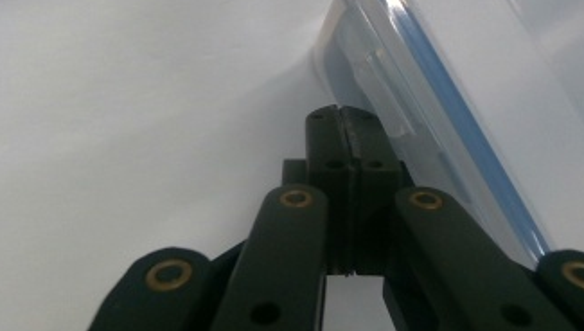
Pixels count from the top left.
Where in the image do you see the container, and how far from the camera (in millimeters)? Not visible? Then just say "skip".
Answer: (509, 69), 152 millimeters
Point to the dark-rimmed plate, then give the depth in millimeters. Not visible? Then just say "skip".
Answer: skip
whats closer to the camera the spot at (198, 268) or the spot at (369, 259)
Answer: the spot at (198, 268)
